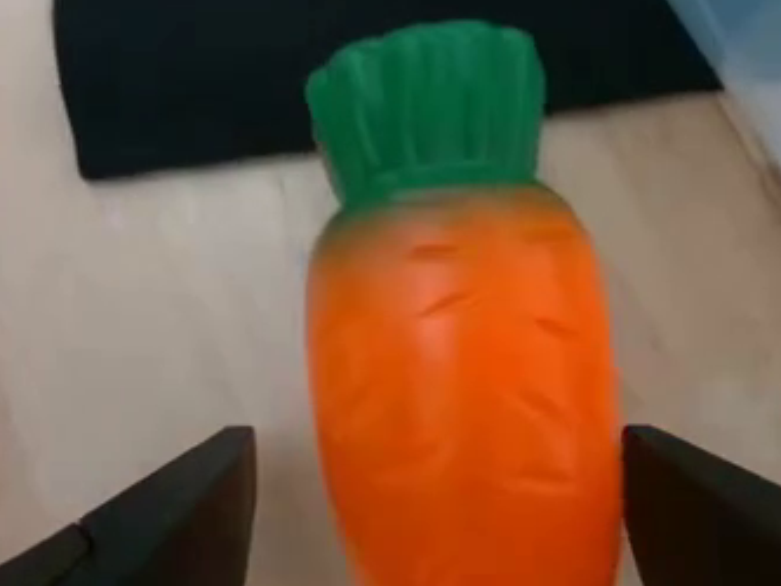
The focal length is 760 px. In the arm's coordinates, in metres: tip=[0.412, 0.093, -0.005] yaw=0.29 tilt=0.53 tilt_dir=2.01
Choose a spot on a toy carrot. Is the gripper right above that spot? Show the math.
Toy carrot: at (459, 318)
Spot straight below the gripper: (452, 454)
Gap right in the image: about 0.001 m
Gap up in the image: about 0.016 m
Image right, in the arm's axes = (cos(yaw), sin(yaw)) = (cos(0.29), sin(0.29)) = (0.958, 0.286)
Image up, in the arm's axes = (-sin(yaw), cos(yaw)) = (-0.286, 0.958)
Move = gap right * image right + gap up * image up = 0.001 * (0.958, 0.286) + 0.016 * (-0.286, 0.958) = (-0.004, 0.016) m
Target = tip + move = (0.412, 0.093) + (-0.004, 0.016) = (0.408, 0.109) m
Length of the move = sqrt((-0.004)^2 + 0.016^2) = 0.016 m
Lined up (within 0.02 m)? 0.016 < 0.02, so yes
